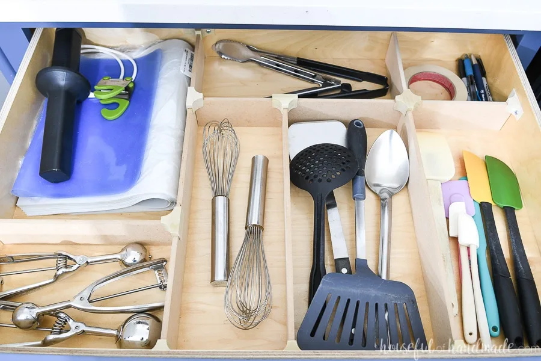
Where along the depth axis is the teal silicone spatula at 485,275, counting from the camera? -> Estimated at 95.7 centimeters.
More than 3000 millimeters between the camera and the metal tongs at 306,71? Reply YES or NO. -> NO
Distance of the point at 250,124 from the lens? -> Maybe 110.9 centimeters.
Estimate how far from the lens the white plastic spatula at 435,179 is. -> The white plastic spatula at 435,179 sits about 103.8 centimeters away.
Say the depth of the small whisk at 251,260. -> It's about 97.5 centimeters away.
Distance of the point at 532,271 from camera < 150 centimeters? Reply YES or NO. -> YES
